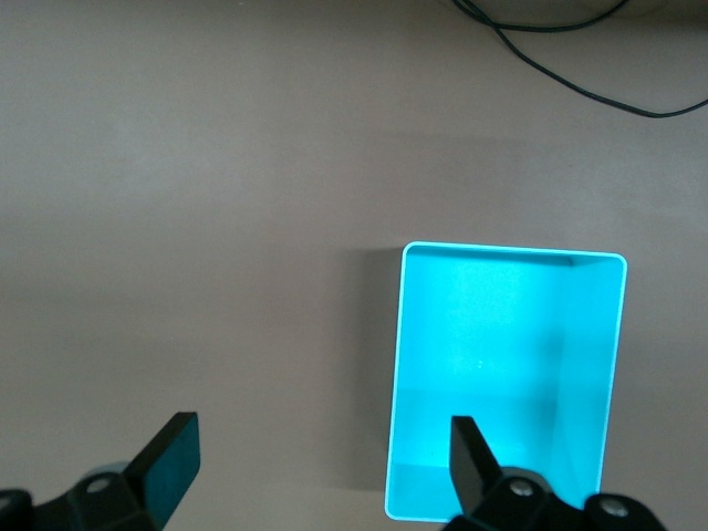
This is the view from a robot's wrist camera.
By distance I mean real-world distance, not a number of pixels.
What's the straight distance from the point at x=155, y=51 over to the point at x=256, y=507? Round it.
I get 60 centimeters.
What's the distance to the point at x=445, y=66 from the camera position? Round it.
The point at x=445, y=66 sits about 51 centimeters away.
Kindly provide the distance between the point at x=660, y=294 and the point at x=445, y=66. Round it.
Straight line: 39 centimeters.
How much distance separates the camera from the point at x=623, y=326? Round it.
About 54 centimeters from the camera.
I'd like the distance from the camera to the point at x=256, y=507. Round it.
It's 58 centimeters away.
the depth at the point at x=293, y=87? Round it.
52 centimeters from the camera.
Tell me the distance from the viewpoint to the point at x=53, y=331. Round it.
Roughly 56 centimeters from the viewpoint.
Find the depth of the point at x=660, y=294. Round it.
53 centimeters or so.
